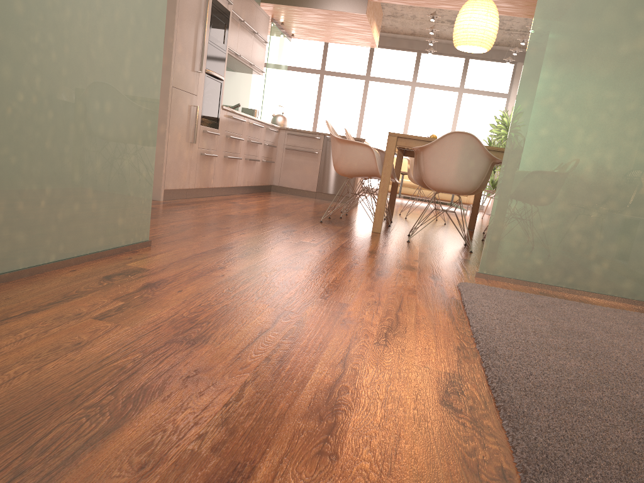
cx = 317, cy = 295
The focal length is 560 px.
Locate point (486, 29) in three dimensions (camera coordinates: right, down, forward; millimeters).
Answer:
(1560, -2456, 5135)

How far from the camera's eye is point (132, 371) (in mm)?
1193

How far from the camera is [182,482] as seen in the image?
83 centimetres

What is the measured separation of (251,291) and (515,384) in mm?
1000

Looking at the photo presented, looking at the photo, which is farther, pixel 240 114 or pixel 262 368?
pixel 240 114

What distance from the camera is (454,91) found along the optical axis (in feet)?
39.2

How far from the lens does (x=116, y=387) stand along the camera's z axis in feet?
3.64

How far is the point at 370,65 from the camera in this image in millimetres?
12142

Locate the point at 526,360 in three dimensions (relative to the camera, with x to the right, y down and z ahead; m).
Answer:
(0.61, 0.19, 1.63)

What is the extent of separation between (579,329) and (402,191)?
8.91 meters

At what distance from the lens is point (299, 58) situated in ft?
40.6

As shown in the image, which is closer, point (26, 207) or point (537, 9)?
point (26, 207)

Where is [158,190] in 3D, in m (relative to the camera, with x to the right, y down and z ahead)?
(-1.30, -0.86, 4.53)

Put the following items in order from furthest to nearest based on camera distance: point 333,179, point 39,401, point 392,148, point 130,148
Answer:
point 333,179 → point 392,148 → point 130,148 → point 39,401

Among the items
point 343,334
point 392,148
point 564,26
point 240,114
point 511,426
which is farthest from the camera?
point 240,114

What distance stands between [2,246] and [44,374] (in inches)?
29.2

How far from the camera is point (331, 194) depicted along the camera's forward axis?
7.78 m

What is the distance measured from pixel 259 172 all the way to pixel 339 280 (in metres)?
4.99

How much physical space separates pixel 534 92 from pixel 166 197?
118 inches

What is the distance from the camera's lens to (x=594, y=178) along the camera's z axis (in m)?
2.92

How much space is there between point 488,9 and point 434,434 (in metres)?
5.12

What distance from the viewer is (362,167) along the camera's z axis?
183 inches

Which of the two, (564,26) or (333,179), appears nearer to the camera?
(564,26)
